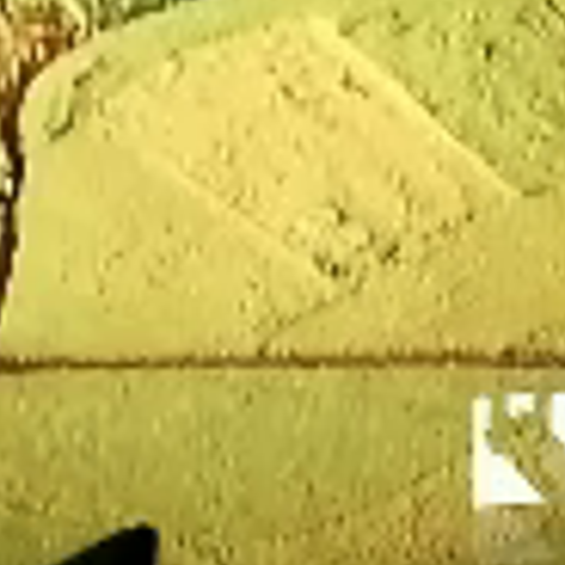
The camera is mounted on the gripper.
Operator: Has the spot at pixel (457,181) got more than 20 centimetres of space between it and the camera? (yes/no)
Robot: Yes.
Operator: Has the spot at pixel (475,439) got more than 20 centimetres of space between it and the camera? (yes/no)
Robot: Yes.
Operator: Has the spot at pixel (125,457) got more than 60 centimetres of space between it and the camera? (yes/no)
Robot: No.
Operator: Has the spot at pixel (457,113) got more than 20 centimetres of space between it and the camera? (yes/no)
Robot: Yes.
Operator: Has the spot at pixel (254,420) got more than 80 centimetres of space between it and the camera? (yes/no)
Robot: No.
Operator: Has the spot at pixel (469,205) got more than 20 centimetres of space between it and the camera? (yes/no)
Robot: Yes.
